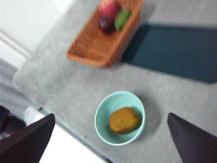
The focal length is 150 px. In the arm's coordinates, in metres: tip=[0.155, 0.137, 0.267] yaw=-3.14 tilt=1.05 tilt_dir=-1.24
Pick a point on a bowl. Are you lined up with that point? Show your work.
Bowl: at (102, 124)
Going straight down, the gripper lands at: (171, 158)
Error right in the image ≈ -0.135 m
Error up in the image ≈ 0.074 m
Image right, in the arm's axes = (cos(yaw), sin(yaw)) = (cos(-3.14), sin(-3.14)) = (-1.000, -0.002)
Image up, in the arm's axes = (-sin(yaw), cos(yaw)) = (0.002, -1.000)
Move = error right × image right + error up × image up = -0.135 × (-1.000, -0.002) + 0.074 × (0.002, -1.000) = (0.135, -0.074) m
Goal = tip + move = (0.155, 0.137) + (0.135, -0.074) = (0.290, 0.063) m
Length of the move = √(0.135² + (-0.074)²) = 0.154 m
Lined up (within 0.02 m)? 0.154 ≥ 0.02, so no
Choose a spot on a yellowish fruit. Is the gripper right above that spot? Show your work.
Yellowish fruit: at (124, 119)
Going straight down, the gripper lands at: (171, 158)
Error right in the image ≈ -0.075 m
Error up in the image ≈ 0.074 m
Image right, in the arm's axes = (cos(yaw), sin(yaw)) = (cos(-3.14), sin(-3.14)) = (-1.000, -0.002)
Image up, in the arm's axes = (-sin(yaw), cos(yaw)) = (0.002, -1.000)
Move = error right × image right + error up × image up = -0.075 × (-1.000, -0.002) + 0.074 × (0.002, -1.000) = (0.075, -0.074) m
Goal = tip + move = (0.155, 0.137) + (0.075, -0.074) = (0.230, 0.063) m
Length of the move = √(0.075² + (-0.074)²) = 0.105 m
Lined up (within 0.02 m)? 0.105 ≥ 0.02, so no
